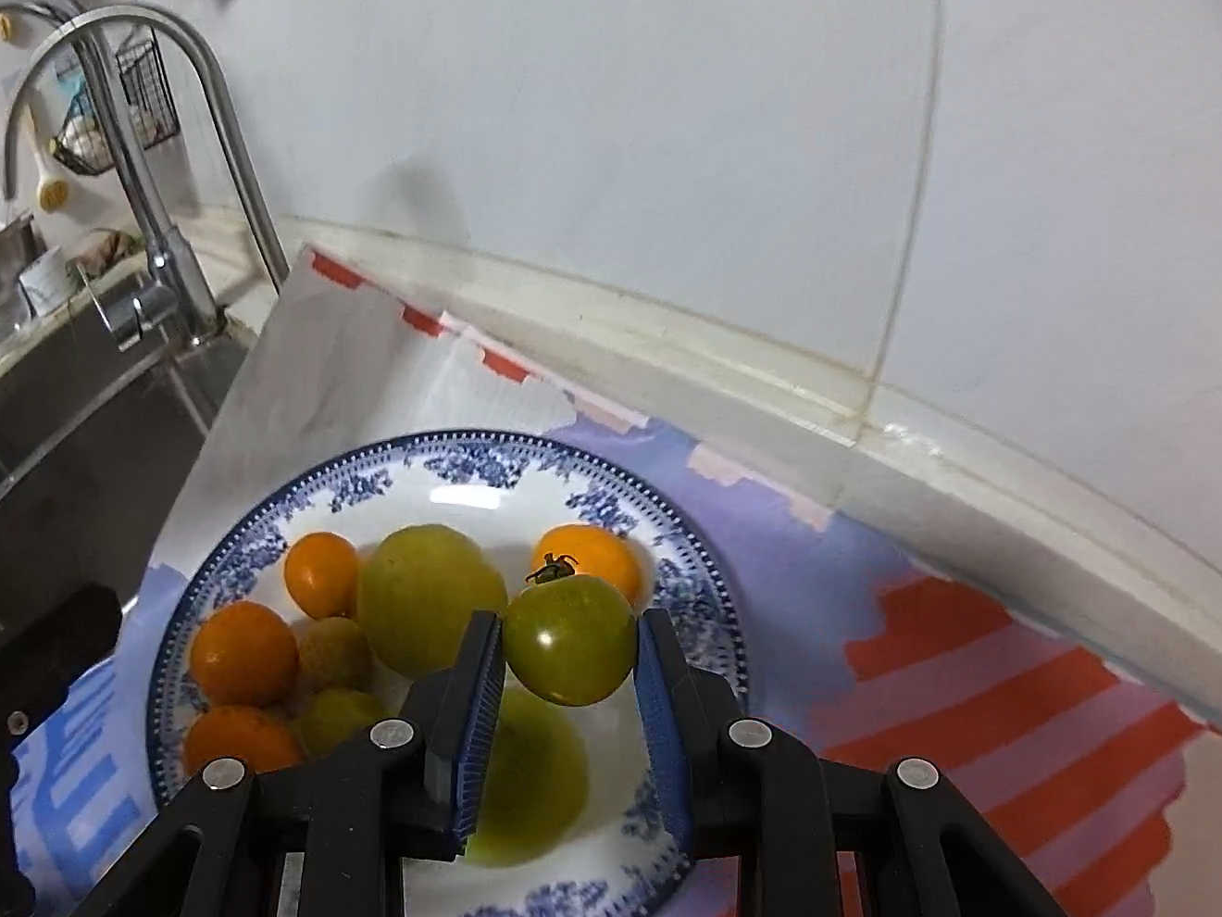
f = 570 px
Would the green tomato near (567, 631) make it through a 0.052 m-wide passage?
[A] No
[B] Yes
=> [B]
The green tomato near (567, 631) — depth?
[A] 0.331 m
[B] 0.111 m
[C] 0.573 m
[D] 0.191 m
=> [B]
